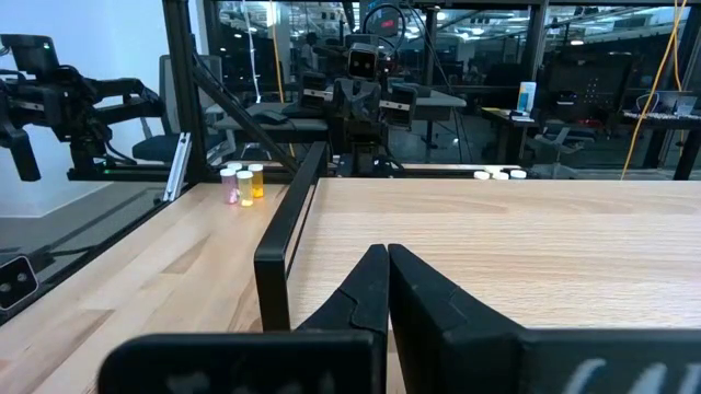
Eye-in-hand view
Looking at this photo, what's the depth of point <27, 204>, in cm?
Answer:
Around 255.3 centimeters.
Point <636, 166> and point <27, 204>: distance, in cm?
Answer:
Close to 555.8 centimeters.
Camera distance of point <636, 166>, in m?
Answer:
Close to 3.782 meters.
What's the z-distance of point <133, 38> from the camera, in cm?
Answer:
282.1 centimeters from the camera.
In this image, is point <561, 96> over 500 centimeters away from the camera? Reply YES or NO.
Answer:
NO
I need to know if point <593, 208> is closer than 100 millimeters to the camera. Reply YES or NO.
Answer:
NO
